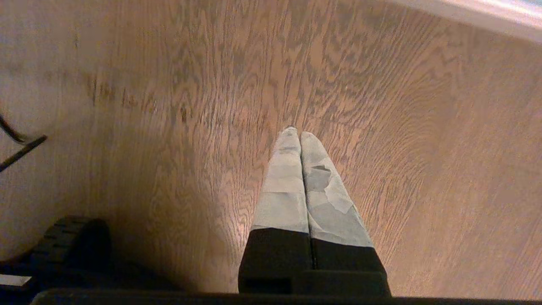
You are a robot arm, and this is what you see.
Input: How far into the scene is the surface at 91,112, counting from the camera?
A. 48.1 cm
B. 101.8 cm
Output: A.
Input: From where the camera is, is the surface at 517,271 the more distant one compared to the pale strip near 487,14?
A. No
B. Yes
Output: B.
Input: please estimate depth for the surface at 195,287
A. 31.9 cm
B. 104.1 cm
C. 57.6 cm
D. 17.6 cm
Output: C.
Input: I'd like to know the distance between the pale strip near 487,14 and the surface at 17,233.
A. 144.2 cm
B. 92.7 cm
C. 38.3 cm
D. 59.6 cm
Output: B.
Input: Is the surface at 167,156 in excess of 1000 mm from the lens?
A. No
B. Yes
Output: A.
